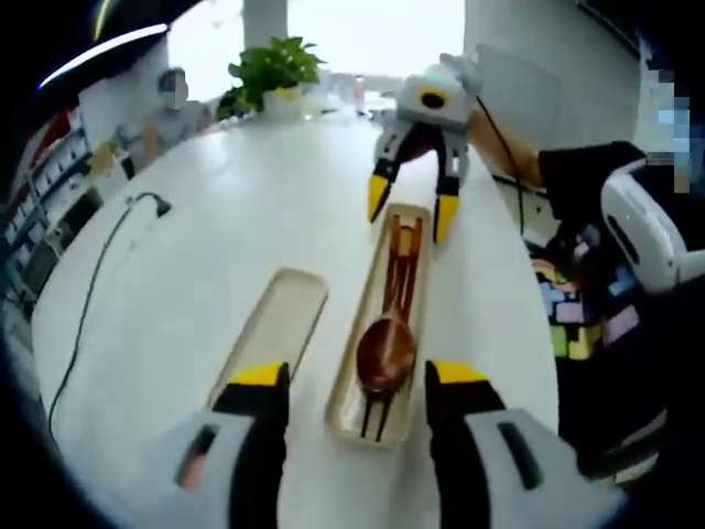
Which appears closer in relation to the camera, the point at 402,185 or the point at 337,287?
the point at 337,287

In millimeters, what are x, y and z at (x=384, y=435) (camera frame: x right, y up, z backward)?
(18, -119, -124)

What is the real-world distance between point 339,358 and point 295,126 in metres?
0.742

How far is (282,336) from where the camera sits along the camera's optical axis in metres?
0.177

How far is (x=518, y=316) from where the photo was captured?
185mm

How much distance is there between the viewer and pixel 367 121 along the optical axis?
2.208 ft

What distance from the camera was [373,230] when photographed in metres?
0.268

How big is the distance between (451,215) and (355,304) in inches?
5.07

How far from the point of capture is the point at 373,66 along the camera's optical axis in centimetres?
165.0

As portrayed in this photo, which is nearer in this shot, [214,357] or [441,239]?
[214,357]

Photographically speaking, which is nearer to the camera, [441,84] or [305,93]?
[441,84]

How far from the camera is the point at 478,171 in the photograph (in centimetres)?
41.1

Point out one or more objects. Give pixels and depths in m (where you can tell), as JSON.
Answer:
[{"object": "black cable", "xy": [96, 274]}, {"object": "white round table", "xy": [221, 243], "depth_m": 0.254}, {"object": "long beige cutlery case", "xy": [354, 388], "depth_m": 0.150}, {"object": "dark wooden spoon", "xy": [387, 354], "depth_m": 0.141}, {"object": "potted plant", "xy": [274, 72], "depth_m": 0.582}]

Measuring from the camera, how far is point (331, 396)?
14.0 centimetres

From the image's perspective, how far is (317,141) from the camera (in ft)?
1.661

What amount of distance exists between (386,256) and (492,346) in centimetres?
14.0

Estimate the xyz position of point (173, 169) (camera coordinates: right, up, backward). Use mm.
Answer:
(-566, 282, -489)

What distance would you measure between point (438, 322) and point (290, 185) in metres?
0.298
